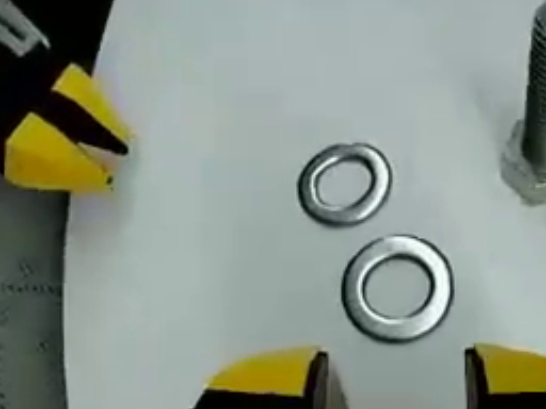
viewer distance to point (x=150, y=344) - 165 millimeters
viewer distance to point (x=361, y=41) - 207 millimeters
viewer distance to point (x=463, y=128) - 160 millimeters
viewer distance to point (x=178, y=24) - 287 millimeters
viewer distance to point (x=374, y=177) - 163 millimeters
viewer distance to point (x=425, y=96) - 175 millimeters
